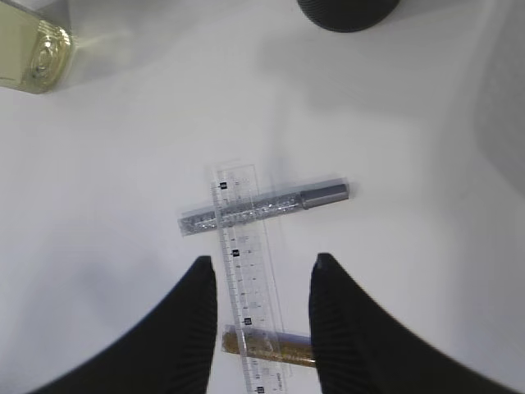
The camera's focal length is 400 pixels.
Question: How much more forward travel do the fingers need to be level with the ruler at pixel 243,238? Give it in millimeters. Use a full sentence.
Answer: Only counting the approach direction, the ruler at pixel 243,238 is forward of the fingertip plane by 164mm.

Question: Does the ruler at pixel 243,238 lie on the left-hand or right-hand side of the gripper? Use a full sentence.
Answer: To grasp the ruler at pixel 243,238, the jaws have to slide left.

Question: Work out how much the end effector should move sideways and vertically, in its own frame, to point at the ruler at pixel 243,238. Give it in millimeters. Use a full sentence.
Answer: To center the ruler at pixel 243,238 on the tool axis, the gripper moves 10mm to the left and 94mm down.

